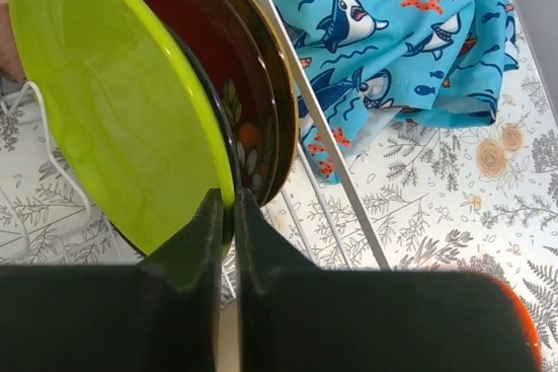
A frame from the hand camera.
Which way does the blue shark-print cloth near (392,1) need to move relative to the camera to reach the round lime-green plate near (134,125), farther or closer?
Closer
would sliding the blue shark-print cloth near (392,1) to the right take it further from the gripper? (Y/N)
Y
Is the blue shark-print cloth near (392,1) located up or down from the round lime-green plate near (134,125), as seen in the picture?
Up
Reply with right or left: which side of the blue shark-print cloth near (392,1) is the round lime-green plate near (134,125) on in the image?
Left
